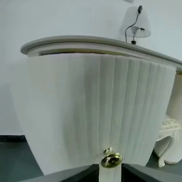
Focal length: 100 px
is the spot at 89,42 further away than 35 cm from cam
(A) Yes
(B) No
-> (B)
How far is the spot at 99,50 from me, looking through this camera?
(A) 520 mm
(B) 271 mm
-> (B)
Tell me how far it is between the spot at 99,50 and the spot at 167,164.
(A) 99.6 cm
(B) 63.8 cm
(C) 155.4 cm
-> (A)
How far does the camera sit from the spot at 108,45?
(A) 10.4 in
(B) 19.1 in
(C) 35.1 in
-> (A)
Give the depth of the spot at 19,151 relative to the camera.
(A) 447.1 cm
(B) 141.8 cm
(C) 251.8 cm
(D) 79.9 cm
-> (D)
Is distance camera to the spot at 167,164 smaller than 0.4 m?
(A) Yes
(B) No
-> (B)
